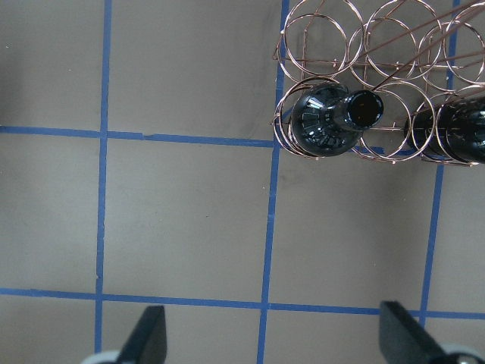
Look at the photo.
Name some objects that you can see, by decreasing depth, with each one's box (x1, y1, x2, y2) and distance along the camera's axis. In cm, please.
1. dark glass bottle: [413, 97, 485, 163], 36.2 cm
2. dark glass bottle: [290, 83, 383, 157], 30.9 cm

